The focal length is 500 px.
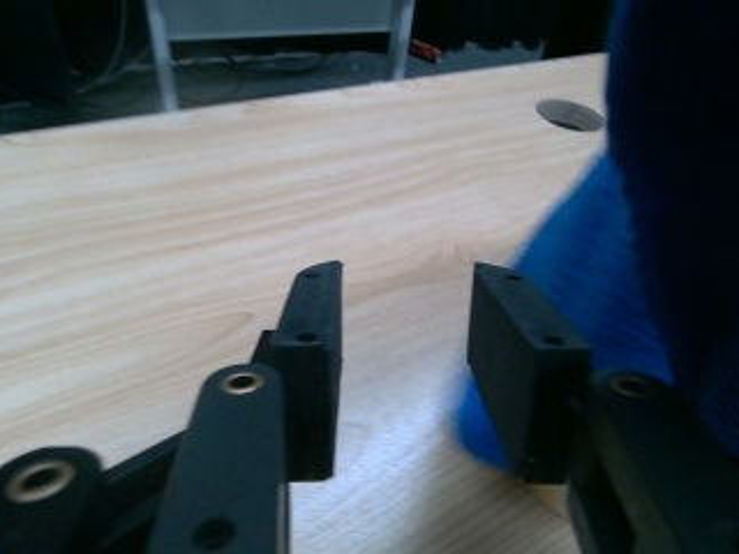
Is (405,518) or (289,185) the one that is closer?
(405,518)

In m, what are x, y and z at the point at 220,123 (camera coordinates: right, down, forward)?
(-0.091, -0.094, 0.304)

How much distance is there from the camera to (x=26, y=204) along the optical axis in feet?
0.76

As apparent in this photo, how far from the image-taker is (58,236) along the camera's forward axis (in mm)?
220

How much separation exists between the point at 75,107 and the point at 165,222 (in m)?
1.25

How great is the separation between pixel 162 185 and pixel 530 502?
0.22 m

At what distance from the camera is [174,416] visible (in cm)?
16.6

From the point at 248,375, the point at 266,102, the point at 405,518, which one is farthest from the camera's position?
the point at 266,102

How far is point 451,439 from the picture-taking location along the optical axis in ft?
0.56

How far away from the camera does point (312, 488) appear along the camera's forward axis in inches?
6.09

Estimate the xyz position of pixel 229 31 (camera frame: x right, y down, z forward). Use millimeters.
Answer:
(-397, -698, 1408)

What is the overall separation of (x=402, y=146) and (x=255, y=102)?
103mm

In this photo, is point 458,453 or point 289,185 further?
point 289,185

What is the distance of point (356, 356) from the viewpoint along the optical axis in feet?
0.63

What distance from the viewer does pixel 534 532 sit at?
154mm

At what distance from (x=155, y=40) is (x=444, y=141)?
126.6 centimetres

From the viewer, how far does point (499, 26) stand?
7.420ft
